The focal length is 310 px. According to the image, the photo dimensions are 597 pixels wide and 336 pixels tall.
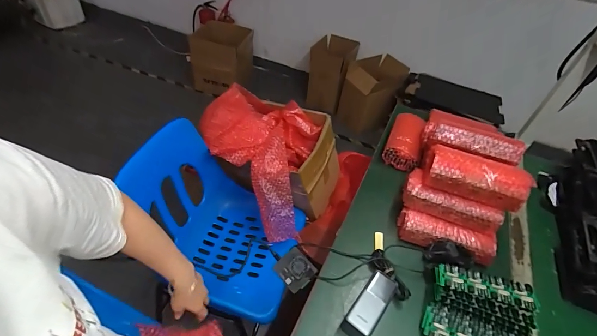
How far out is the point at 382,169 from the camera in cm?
97.7

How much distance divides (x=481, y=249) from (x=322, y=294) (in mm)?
373

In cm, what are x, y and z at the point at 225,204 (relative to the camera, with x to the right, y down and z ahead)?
(-26.5, 13.2, 113.8)

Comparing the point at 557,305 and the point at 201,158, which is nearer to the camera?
the point at 557,305

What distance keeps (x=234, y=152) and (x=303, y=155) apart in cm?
23.0

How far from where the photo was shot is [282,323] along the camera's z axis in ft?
4.188

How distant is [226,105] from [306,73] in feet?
5.875

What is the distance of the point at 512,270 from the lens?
75.6 cm

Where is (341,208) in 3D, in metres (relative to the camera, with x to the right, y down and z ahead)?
(0.158, 0.150, 1.153)

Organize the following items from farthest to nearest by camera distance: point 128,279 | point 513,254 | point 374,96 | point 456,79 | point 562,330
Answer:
point 456,79 > point 374,96 > point 128,279 > point 513,254 > point 562,330

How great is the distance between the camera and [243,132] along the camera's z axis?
3.503 ft

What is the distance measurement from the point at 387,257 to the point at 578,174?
1.923 ft

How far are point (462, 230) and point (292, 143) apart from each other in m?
0.588

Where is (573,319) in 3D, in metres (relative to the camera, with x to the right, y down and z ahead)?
(0.598, 0.329, 0.681)

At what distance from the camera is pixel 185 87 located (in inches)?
104.35

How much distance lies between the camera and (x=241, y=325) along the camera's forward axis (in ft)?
3.649

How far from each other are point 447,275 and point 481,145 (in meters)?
0.352

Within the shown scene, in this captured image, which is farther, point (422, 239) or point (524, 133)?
point (524, 133)

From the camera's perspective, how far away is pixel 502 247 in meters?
0.818

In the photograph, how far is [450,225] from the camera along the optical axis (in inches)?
28.65

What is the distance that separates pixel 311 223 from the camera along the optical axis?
3.906 ft

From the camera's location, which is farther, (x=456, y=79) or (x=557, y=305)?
(x=456, y=79)

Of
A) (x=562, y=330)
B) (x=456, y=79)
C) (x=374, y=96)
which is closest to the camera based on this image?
(x=562, y=330)
